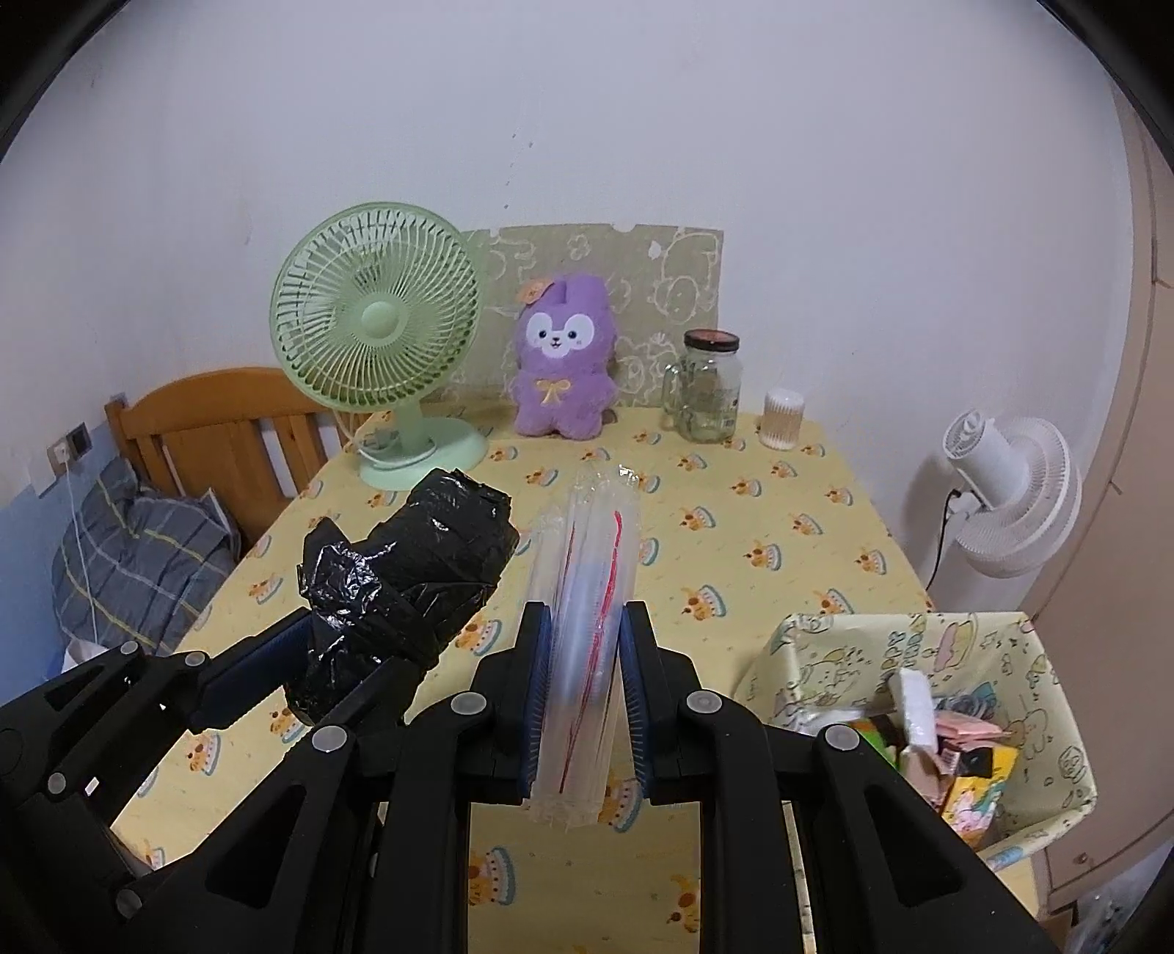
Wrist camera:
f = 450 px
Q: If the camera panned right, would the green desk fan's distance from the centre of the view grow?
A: Yes.
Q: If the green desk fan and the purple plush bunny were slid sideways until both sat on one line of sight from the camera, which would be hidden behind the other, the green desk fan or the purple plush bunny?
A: The purple plush bunny.
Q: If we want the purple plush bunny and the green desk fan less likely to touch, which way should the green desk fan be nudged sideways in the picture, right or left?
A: Left.
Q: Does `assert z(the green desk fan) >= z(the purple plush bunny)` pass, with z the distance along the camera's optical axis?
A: No.
